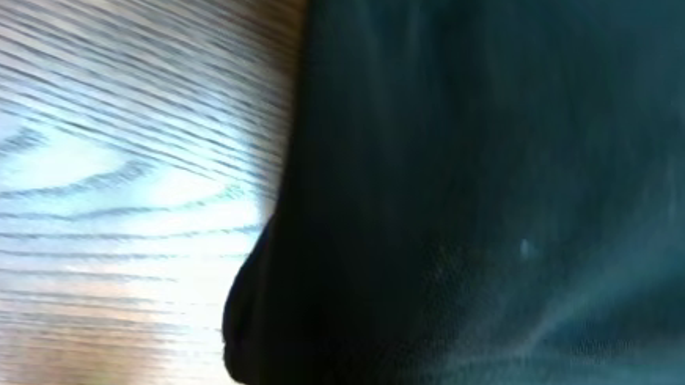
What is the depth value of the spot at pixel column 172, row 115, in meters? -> 0.147 meters.
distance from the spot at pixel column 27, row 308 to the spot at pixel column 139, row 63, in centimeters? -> It comes to 10.5 centimeters.
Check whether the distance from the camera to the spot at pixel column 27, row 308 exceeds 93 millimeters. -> Yes.
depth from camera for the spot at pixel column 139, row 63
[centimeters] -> 13.7 centimeters, roughly.
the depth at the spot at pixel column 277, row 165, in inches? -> It's 6.5 inches away.
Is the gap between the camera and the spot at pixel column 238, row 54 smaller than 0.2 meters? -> Yes.
